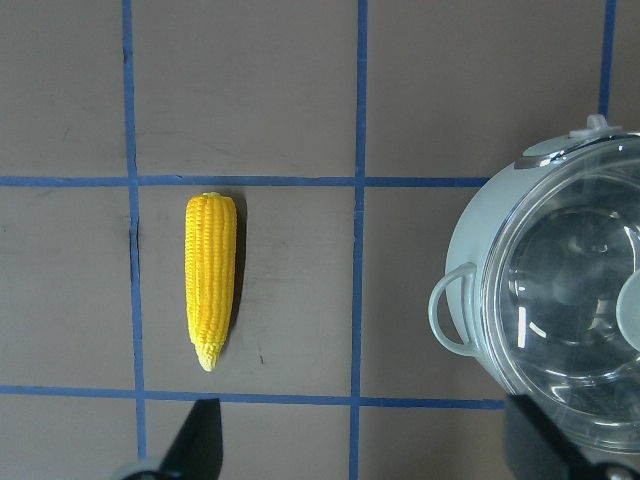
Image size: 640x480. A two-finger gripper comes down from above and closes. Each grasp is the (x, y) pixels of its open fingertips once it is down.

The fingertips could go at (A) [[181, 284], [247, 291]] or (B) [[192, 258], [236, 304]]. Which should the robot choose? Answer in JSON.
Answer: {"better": "A", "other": "too_narrow"}

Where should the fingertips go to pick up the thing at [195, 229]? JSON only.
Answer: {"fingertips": [[183, 279], [246, 283]]}

